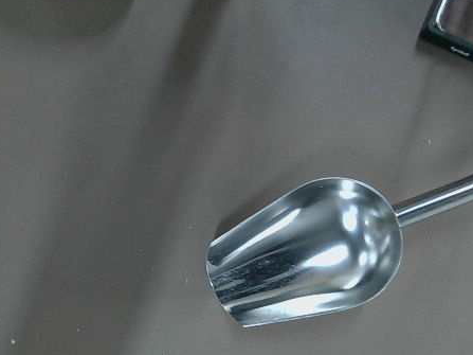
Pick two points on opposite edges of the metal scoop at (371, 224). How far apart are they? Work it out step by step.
True size: about 20.7 cm
Edges: (219, 301), (468, 176)
Apparent size = sqrt((468 - 219)^2 + (301 - 176)^2) = 279 px
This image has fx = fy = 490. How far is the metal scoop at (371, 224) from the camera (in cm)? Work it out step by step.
Depth = focal length * true size / apparent size = 490 * 20.7 / 279 = 36.4 cm
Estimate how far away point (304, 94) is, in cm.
38.9
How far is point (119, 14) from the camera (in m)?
0.379
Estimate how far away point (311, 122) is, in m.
0.390
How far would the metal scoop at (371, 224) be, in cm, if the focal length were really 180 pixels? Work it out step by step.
Depth = focal length * true size / apparent size = 180 * 20.7 / 279 = 13.4 cm
